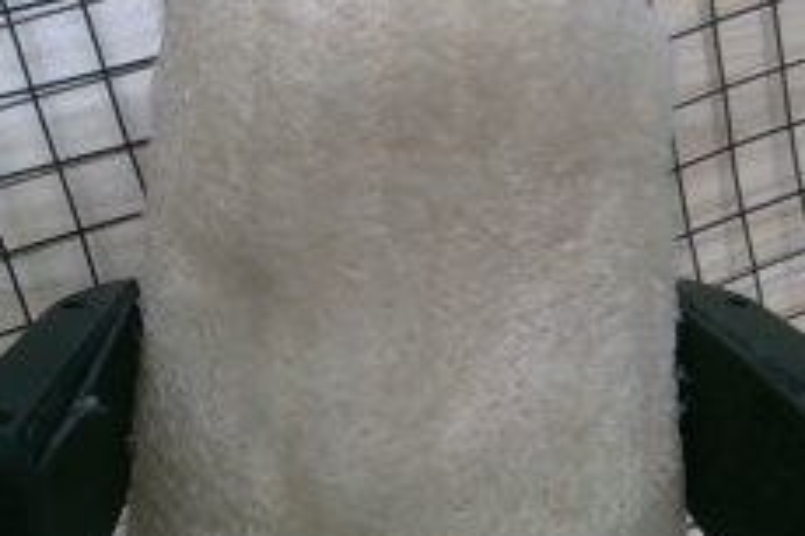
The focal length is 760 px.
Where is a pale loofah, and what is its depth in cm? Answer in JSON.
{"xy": [407, 534], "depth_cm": 7.1}
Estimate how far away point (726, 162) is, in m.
0.156
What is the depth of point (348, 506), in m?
0.072
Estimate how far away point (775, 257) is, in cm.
16.2
